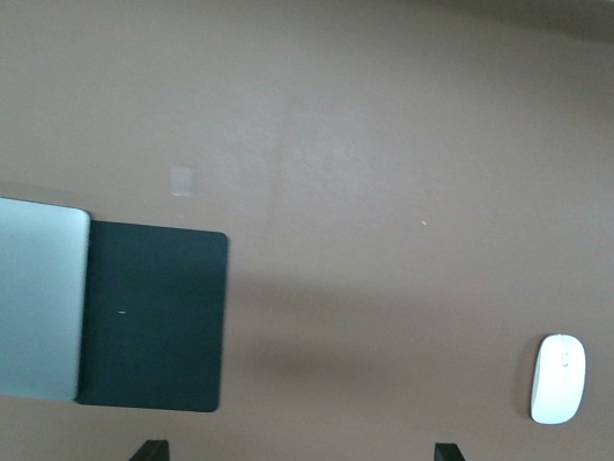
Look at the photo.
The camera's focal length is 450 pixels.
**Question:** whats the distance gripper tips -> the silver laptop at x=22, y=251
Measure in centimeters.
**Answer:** about 44.1 centimeters

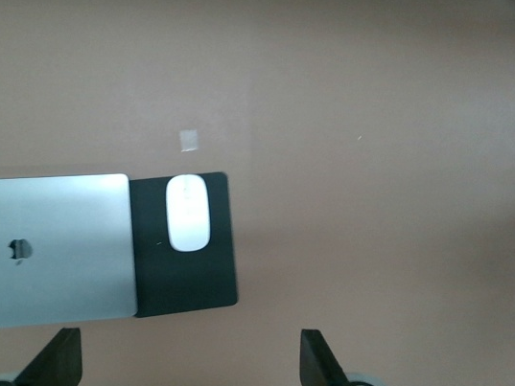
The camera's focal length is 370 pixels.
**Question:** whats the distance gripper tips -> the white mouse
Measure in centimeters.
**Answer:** about 39.6 centimeters

